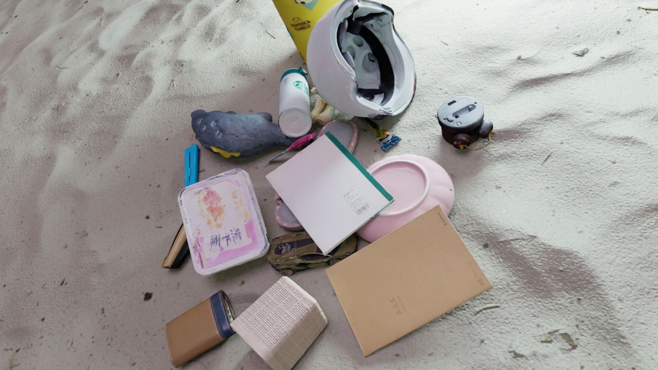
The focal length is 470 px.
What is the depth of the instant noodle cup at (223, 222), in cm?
85.7
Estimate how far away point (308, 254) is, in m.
0.79
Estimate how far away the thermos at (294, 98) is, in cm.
101.4
